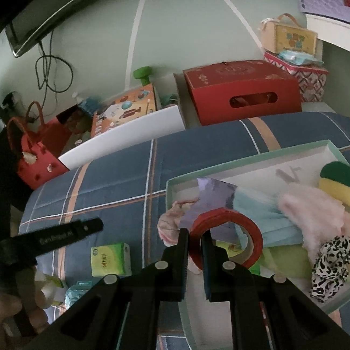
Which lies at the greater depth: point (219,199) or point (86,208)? point (86,208)
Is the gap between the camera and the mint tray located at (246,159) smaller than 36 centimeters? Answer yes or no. yes
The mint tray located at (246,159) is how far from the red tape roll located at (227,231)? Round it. 12 centimeters
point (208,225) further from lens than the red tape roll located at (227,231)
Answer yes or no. no
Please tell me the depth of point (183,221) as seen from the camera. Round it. 17 centimeters
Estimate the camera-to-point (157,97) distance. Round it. 47 centimeters
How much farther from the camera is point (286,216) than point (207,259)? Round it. 7 centimeters
